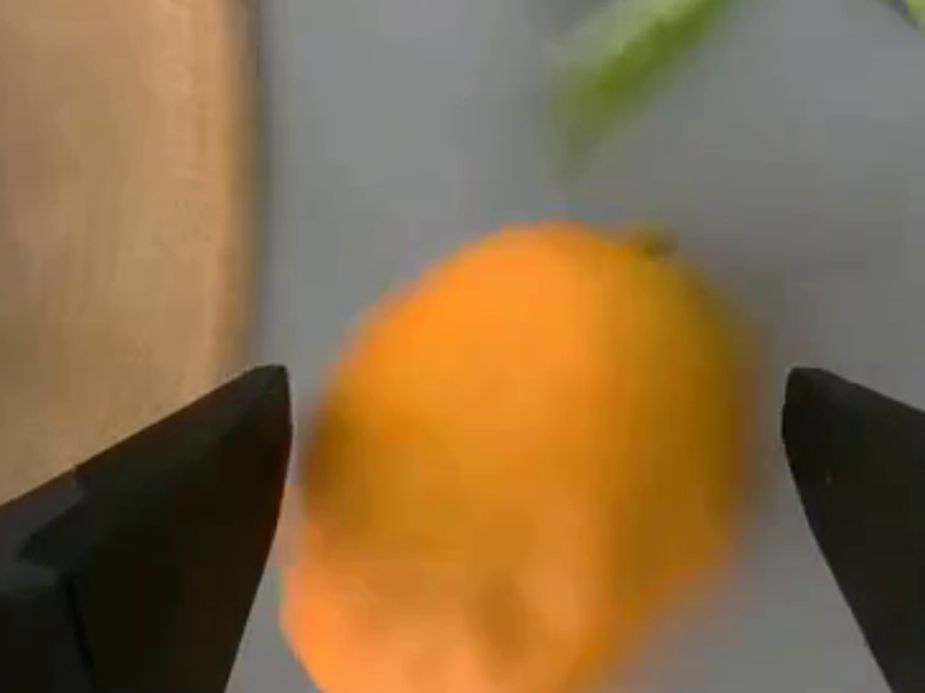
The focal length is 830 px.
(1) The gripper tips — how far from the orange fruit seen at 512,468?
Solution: 1.8cm.
